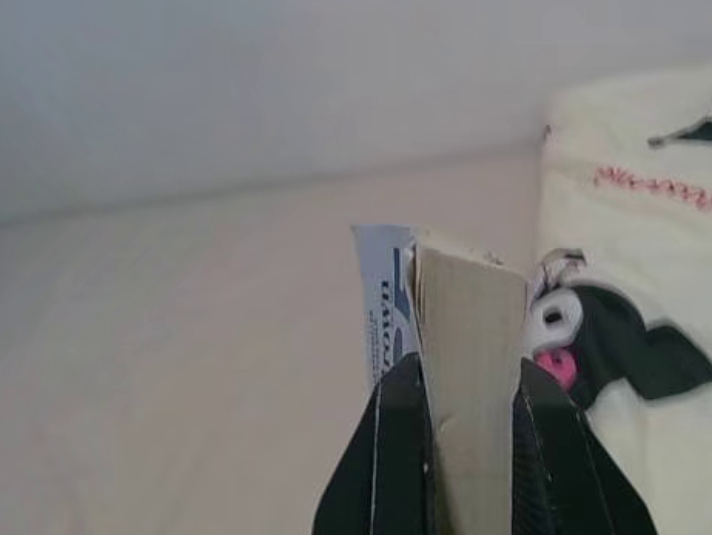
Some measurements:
closer to camera: the surface at column 472, row 401 or the surface at column 615, row 250? Answer in JSON.
=> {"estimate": "surface at column 472, row 401"}
Say whether the surface at column 341, row 514 sits closer to the lens than the surface at column 629, row 327 does. Answer in JSON.
=> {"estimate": true}
Would you say the surface at column 600, row 346 or the surface at column 76, row 289 is farther from the camera? Answer in JSON.
=> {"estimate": "surface at column 76, row 289"}
If I drew a straight line from the surface at column 76, row 289 to the surface at column 615, row 250, how long would it be? (Unit: centimetres) Round it. Answer in JSON.
=> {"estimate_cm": 73}
How much distance separates the camera from the surface at column 483, row 284? (Unit: centimetres) Round it. Answer in JSON.
=> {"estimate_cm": 9}
